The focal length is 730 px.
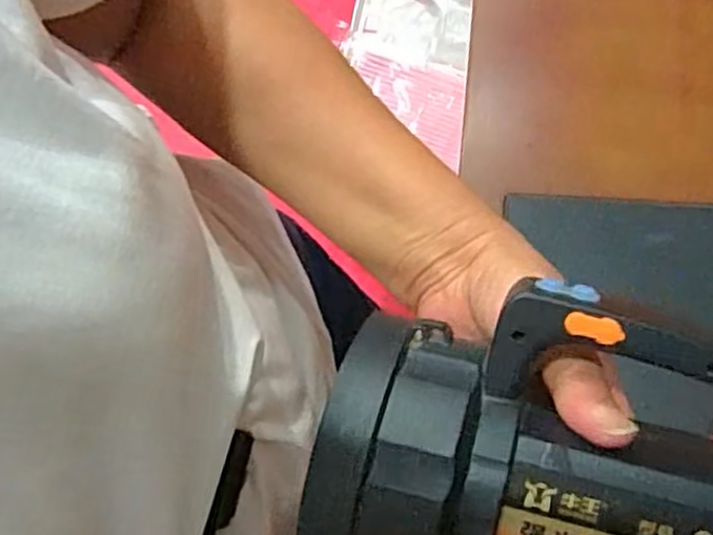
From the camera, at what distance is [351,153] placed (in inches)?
13.20

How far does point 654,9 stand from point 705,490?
512mm

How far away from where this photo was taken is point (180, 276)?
0.238 meters

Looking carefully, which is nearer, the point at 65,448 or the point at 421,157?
the point at 65,448

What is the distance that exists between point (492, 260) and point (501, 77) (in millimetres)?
361

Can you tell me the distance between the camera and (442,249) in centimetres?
32.7

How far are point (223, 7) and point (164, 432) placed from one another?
18.9 centimetres

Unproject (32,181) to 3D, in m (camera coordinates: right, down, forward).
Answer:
(-0.078, -0.022, 0.197)

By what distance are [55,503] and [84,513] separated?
0.035 ft

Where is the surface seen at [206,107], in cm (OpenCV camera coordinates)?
(-6.6, -7.4, 34.8)

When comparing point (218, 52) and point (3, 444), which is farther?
point (218, 52)

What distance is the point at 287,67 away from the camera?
1.098ft

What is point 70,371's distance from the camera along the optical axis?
0.677ft

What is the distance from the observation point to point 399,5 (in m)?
1.086

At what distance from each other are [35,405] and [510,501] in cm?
14.8

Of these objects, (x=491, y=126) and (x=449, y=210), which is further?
(x=491, y=126)

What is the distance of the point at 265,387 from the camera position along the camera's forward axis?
0.346m

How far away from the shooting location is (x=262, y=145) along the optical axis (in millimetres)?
348

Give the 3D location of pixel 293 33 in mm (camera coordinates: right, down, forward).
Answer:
(-27, -111, 349)

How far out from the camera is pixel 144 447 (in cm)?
23.6

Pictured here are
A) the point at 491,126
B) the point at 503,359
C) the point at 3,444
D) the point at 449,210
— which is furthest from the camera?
the point at 491,126

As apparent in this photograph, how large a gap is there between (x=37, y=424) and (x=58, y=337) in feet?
0.073

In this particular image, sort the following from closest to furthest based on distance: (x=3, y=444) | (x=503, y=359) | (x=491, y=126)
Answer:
(x=3, y=444) < (x=503, y=359) < (x=491, y=126)
